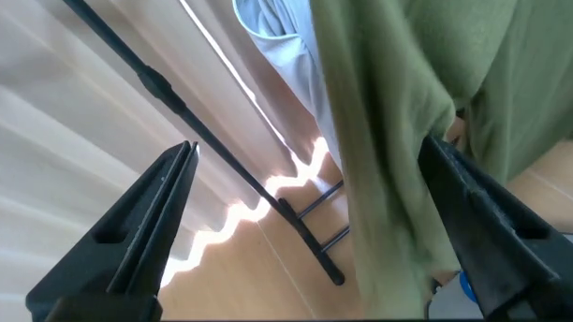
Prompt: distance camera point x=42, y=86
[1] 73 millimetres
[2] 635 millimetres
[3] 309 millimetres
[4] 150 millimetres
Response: 2

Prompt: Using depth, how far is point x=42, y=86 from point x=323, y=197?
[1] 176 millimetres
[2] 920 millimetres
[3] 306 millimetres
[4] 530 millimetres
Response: 2

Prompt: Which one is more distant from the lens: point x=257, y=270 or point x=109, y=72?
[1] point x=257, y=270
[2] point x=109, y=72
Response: 1

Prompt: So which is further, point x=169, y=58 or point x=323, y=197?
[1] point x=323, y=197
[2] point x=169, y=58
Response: 1

